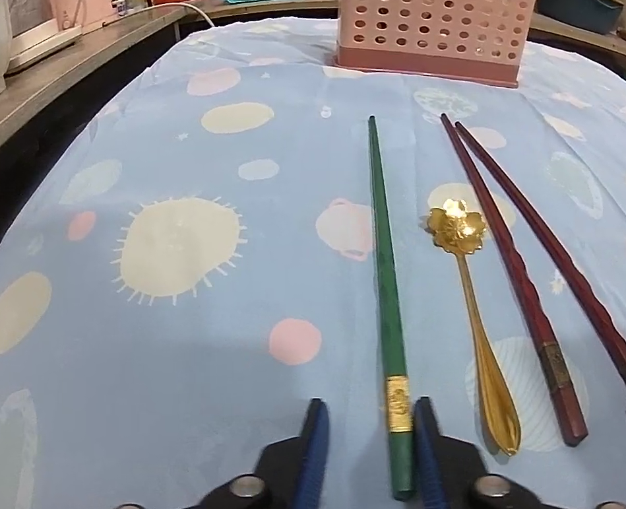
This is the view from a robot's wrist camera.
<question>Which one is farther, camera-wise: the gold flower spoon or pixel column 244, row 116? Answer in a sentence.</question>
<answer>I'd go with pixel column 244, row 116.</answer>
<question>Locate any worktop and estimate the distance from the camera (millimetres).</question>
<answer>column 171, row 351, 144 millimetres</answer>
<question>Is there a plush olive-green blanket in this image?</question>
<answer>no</answer>
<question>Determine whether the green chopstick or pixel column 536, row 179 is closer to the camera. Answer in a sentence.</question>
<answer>The green chopstick is closer to the camera.</answer>
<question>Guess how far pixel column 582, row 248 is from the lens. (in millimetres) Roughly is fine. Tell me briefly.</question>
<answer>Depth: 174 millimetres.</answer>
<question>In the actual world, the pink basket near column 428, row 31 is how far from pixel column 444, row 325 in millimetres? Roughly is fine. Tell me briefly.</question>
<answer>About 294 millimetres.</answer>
